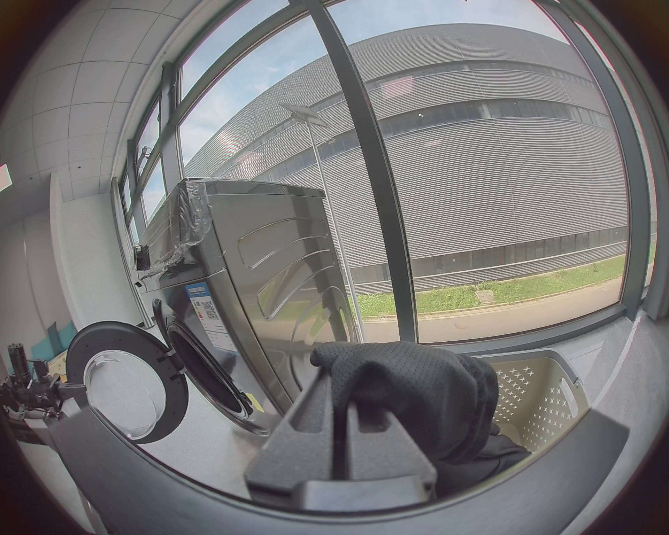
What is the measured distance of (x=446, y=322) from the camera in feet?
2.365

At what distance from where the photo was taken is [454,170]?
53.3 centimetres

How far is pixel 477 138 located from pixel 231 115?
131.1cm

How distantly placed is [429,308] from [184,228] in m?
0.851

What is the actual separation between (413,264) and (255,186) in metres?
0.649

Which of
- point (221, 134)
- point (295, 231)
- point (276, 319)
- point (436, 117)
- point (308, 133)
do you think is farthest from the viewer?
point (221, 134)

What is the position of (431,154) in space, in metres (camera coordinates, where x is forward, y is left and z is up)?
(0.546, -0.349, 0.412)

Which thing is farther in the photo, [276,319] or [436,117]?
[436,117]

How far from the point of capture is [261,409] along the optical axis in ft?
0.854

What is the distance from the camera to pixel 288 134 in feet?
2.319

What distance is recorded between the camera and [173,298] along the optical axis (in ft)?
0.806

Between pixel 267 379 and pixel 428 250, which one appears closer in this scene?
pixel 267 379

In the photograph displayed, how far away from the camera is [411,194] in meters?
0.625

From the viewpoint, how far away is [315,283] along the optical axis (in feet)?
1.267

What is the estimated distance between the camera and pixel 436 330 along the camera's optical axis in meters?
0.745

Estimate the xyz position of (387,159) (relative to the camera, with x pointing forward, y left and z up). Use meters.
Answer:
(0.531, -0.174, 0.357)

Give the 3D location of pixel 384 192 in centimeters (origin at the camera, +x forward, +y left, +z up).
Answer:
(55.5, -16.2, 24.5)

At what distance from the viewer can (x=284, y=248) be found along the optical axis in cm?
30.9

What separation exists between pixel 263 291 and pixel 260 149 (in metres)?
0.889

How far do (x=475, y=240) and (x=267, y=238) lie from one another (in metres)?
0.711

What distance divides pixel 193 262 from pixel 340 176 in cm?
63.6

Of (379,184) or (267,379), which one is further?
(379,184)

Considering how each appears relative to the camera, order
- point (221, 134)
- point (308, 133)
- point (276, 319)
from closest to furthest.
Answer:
point (276, 319) → point (308, 133) → point (221, 134)
